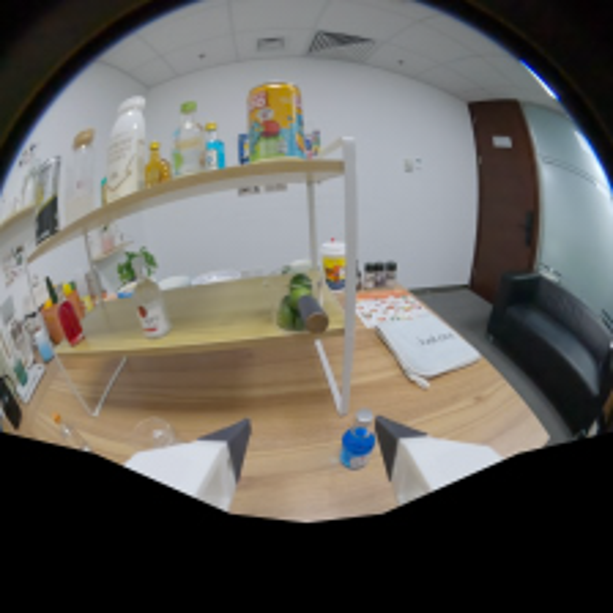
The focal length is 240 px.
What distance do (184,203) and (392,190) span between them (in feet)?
6.12

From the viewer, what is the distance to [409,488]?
2.60 inches

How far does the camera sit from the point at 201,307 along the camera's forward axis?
32.0cm

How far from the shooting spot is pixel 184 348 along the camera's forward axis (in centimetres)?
23.9

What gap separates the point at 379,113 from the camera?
1570 mm

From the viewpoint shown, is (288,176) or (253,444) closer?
(288,176)

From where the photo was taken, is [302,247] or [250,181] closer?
[250,181]

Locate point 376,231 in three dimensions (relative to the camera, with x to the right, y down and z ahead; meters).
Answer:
(0.652, -0.722, 2.098)

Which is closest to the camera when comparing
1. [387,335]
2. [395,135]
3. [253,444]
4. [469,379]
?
[253,444]

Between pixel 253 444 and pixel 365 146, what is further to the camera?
pixel 365 146

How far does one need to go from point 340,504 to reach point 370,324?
0.42 m

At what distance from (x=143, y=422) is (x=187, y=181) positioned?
0.916 feet

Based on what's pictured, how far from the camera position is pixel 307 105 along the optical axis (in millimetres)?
1480

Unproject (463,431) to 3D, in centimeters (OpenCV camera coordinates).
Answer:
(23.8, 18.6, 26.6)

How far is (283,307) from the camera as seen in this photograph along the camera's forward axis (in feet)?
0.81

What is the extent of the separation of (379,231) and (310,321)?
215.3 cm

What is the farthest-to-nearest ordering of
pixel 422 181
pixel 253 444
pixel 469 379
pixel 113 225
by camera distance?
pixel 422 181
pixel 113 225
pixel 469 379
pixel 253 444

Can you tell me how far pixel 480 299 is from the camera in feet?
7.63

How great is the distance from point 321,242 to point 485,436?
1987mm

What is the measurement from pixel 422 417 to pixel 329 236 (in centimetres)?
191.9

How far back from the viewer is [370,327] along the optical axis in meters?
0.55

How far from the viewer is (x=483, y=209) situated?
2.06 meters

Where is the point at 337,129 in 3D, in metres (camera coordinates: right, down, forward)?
(0.270, -1.542, 1.625)
